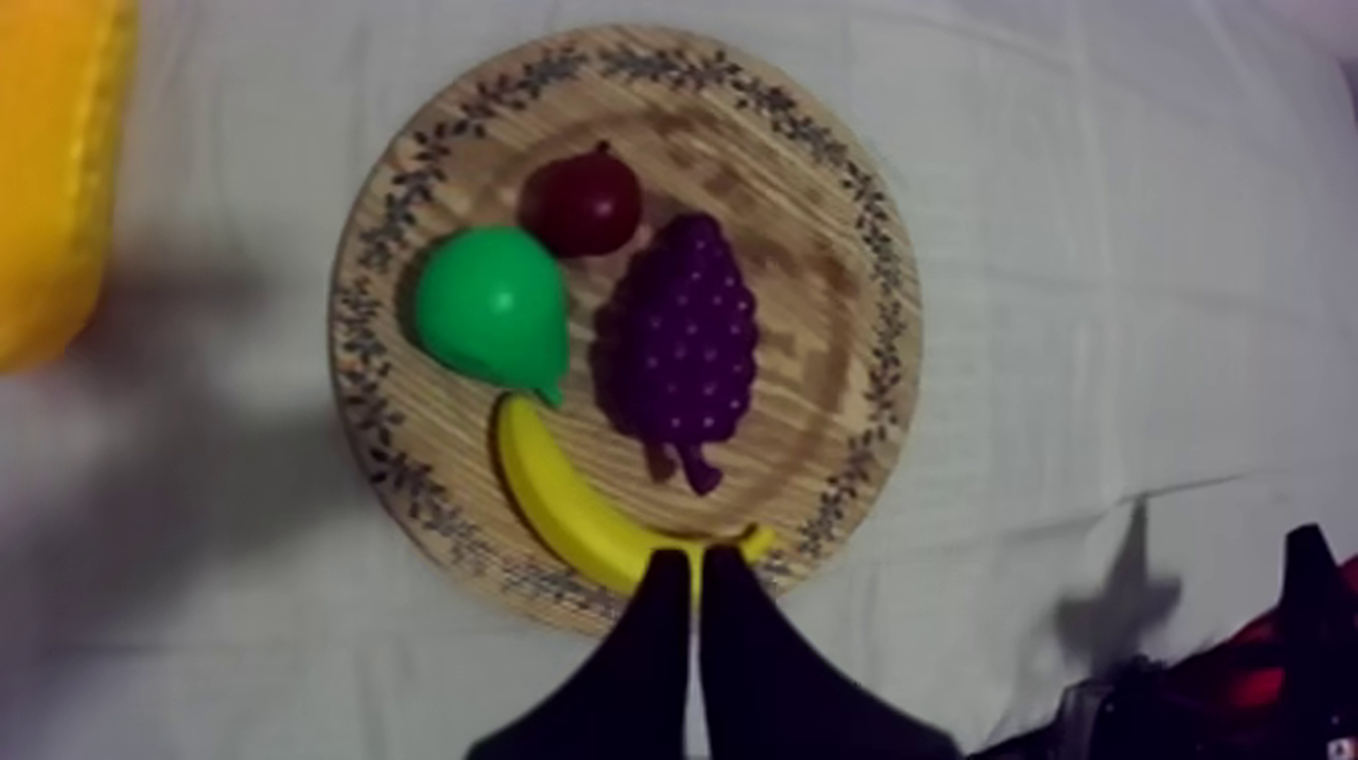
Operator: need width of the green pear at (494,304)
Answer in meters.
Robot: 0.068 meters.
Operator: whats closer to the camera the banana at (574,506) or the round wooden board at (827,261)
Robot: The banana.
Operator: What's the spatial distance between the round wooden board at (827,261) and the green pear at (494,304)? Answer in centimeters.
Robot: 20.5 centimeters.
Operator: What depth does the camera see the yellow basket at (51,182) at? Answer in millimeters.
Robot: 208 millimeters.
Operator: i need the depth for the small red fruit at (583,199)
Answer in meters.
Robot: 0.352 meters.
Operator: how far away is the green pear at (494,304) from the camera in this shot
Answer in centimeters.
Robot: 32.1 centimeters.
